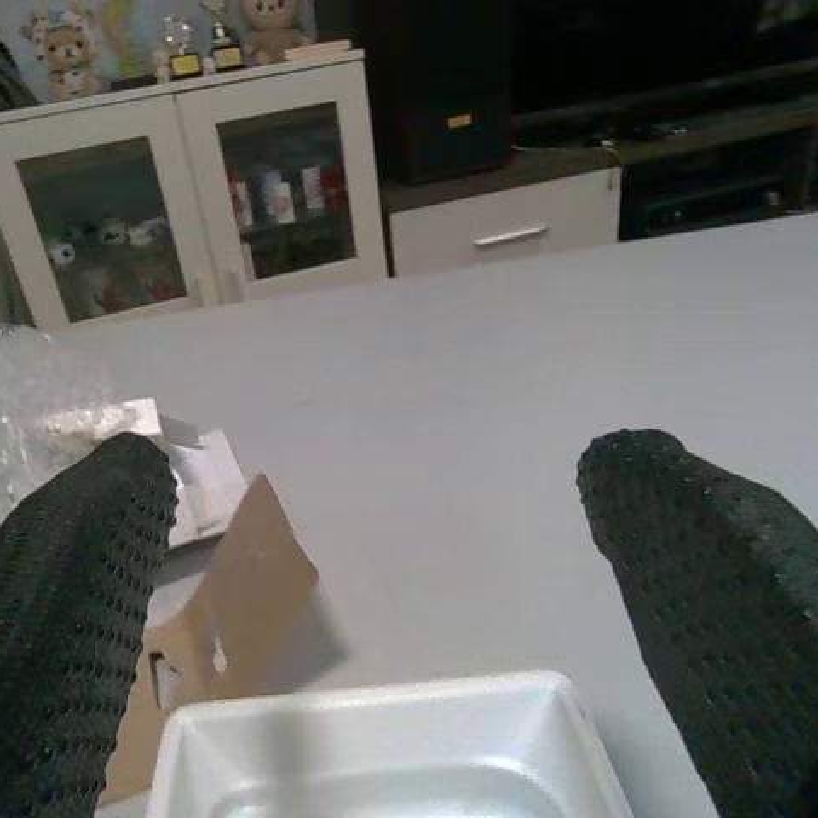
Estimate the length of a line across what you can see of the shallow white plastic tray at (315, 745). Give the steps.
Real size: about 10.8 cm
Endpoints: (161, 745), (602, 745)
Size in the image = 602 - 161 = 441 px
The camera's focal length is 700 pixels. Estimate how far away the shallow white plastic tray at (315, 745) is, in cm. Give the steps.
Distance = focal length * real size / size in the image = 700 * 10.8 / 441 = 17.1 cm
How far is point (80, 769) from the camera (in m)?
0.069
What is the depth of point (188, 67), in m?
1.201
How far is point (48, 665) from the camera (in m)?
0.063
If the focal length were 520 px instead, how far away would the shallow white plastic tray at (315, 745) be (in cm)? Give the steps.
Distance = focal length * real size / size in the image = 520 * 10.8 / 441 = 12.7 cm
